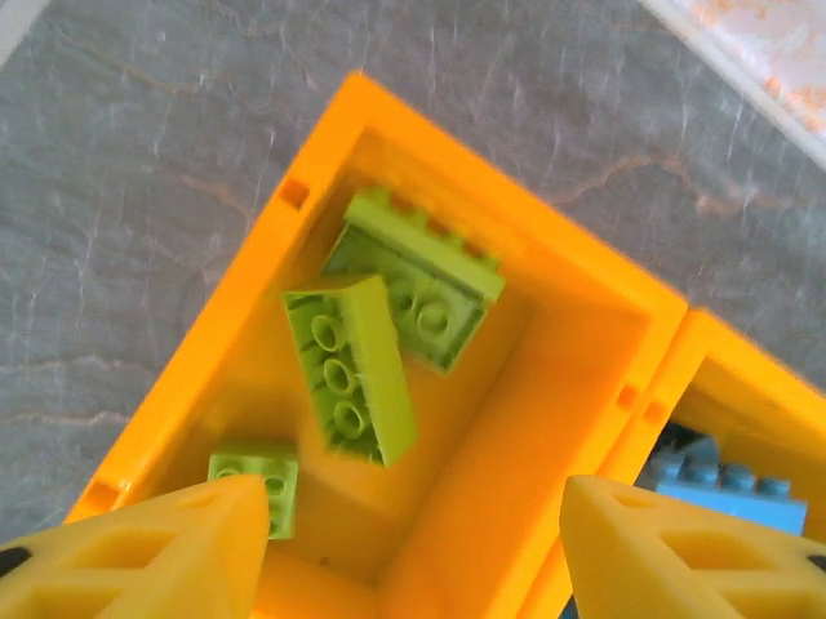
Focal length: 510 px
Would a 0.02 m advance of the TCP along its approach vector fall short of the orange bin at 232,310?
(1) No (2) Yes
(2) Yes
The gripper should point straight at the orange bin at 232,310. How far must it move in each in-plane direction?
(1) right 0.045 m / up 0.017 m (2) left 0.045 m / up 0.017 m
(2) left 0.045 m / up 0.017 m
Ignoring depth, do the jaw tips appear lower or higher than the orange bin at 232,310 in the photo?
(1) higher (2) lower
(2) lower
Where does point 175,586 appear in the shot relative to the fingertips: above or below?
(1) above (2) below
(2) below
